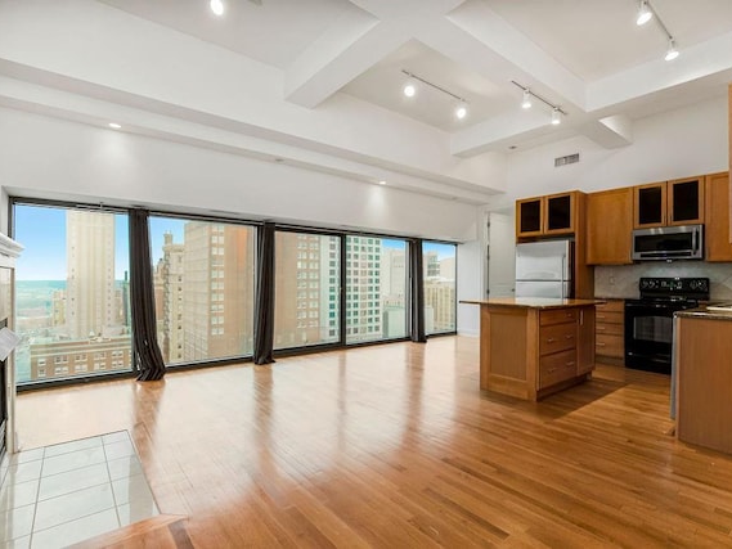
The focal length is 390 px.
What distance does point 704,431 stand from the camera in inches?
102

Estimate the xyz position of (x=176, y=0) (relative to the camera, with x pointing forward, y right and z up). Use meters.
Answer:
(3.26, -1.56, 2.27)

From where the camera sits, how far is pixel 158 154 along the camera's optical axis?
4.24 metres

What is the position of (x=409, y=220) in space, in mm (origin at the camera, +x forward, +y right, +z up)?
(6584, 755, 920)

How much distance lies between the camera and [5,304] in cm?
255

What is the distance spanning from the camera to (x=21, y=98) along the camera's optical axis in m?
3.33

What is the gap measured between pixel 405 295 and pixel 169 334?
4035mm

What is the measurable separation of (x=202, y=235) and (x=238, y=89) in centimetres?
198

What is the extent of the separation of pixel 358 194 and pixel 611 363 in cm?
431

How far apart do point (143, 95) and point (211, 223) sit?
6.09 ft

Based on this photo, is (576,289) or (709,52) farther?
(576,289)

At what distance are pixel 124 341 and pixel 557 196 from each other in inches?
245

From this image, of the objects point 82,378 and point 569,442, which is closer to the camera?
point 569,442

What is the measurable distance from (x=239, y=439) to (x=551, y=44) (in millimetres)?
4445

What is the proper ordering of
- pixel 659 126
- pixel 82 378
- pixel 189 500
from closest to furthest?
pixel 189 500 → pixel 82 378 → pixel 659 126

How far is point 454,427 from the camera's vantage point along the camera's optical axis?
297 cm

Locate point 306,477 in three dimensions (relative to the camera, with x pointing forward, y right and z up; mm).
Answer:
(2272, -342, -1186)

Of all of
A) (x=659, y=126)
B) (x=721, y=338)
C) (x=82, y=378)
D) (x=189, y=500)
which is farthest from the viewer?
(x=659, y=126)

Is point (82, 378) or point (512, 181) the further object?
point (512, 181)

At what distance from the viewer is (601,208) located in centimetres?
556

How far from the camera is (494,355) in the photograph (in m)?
3.85

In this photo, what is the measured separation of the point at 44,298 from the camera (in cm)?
426

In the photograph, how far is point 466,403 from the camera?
3.55 metres
